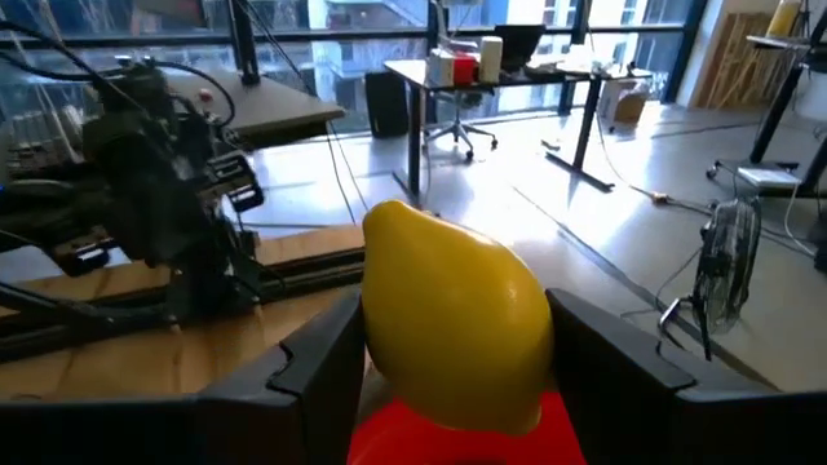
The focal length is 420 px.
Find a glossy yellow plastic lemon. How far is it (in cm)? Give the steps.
Location: (458, 314)
Endpoints: (455, 428), (459, 227)
Size in pixels = √((459 - 455)² + (428 - 227)²) = 201 px
Real size ≈ 4.5 cm
Depth = focal length · real size / size in pixels = 420 · 4.5 / 201 = 9.4 cm
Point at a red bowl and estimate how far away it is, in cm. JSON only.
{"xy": [397, 439], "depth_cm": 23.8}
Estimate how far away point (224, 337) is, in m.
0.555
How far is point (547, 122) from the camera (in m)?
4.374
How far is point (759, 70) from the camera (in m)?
4.944
